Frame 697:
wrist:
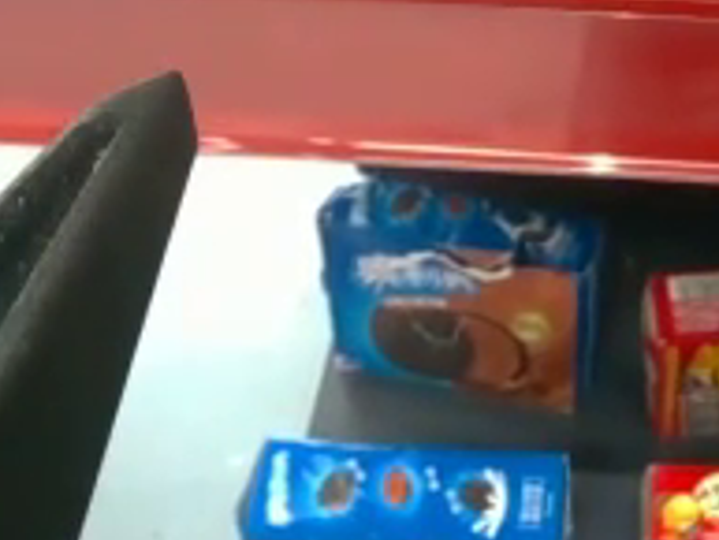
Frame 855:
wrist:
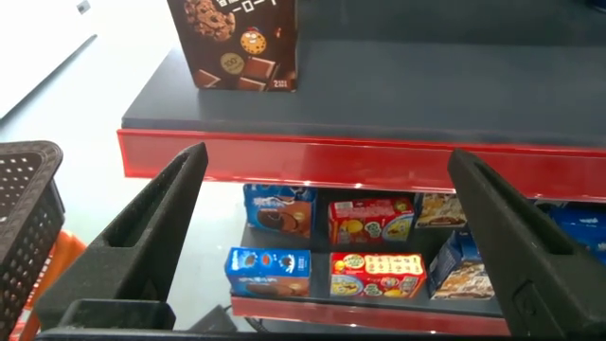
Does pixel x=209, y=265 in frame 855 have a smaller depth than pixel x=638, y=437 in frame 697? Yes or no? No.
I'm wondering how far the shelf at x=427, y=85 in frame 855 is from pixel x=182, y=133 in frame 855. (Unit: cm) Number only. 20.7
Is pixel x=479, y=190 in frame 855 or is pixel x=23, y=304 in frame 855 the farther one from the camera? pixel x=23, y=304 in frame 855
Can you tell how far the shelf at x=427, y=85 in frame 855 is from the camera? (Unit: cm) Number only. 26.5
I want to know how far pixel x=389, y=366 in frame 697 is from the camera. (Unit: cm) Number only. 64.1
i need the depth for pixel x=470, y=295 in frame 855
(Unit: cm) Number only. 50.4
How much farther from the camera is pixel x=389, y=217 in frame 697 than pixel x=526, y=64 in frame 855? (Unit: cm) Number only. 31.2
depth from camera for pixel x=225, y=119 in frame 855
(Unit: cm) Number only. 23.9
